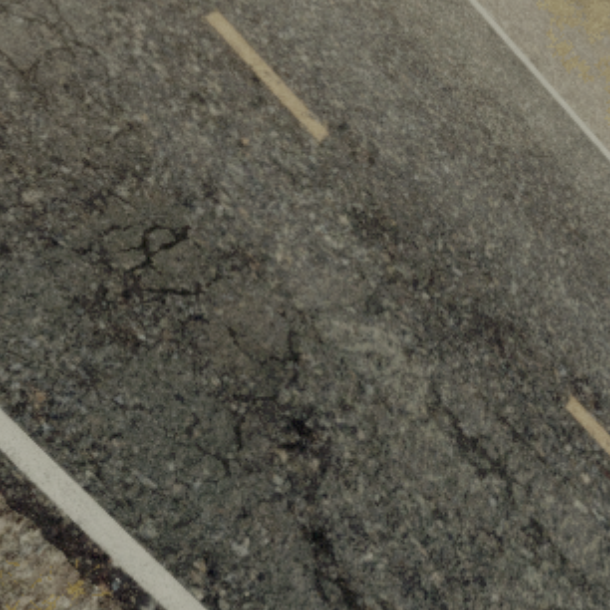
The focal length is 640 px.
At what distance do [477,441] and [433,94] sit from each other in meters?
3.71

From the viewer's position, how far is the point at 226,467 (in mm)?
4579

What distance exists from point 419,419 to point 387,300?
3.50ft

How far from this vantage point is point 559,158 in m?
7.56

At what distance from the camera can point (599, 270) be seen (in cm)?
713

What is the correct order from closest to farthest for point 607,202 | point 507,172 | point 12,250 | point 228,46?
point 12,250 < point 228,46 < point 507,172 < point 607,202

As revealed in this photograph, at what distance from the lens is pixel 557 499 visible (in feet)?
18.8

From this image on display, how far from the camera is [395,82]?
6.62m

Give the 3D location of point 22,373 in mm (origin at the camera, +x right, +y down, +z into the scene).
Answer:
(-1840, 445, 4222)

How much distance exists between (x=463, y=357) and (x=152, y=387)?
111 inches

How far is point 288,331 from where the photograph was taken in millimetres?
5102

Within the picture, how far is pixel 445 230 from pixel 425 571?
3.10m

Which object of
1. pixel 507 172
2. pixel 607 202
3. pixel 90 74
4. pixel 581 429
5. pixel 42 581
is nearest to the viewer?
pixel 42 581

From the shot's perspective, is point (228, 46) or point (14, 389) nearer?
point (14, 389)

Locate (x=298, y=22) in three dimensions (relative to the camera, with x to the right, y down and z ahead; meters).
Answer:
(-0.06, -2.80, 6.26)

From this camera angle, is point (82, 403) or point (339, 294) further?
point (339, 294)

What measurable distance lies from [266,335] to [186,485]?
1.26 m

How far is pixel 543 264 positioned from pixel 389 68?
2.62m

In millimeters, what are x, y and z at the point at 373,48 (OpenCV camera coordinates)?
(733, -2701, 6649)

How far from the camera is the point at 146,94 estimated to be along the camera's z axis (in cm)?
523

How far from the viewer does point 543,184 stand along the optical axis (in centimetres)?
721

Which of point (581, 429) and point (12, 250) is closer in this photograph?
point (12, 250)

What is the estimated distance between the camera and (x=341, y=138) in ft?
19.7
